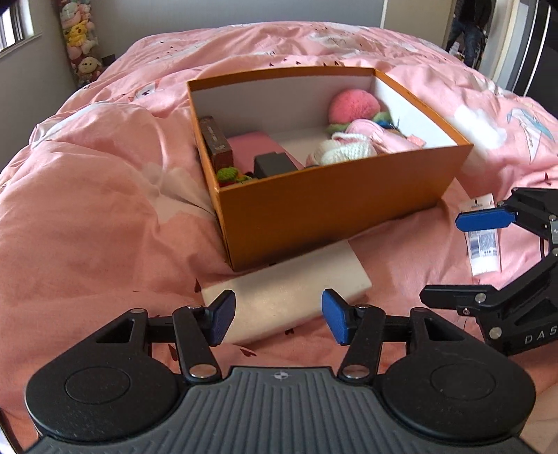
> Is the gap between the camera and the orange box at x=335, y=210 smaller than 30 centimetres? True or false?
True
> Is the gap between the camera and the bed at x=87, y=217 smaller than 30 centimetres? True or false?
True
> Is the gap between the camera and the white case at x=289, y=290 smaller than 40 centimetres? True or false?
True
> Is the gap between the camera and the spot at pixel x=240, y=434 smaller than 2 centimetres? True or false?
False
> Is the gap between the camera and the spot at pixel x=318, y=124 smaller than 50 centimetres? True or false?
True
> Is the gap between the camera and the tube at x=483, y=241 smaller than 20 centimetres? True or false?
False
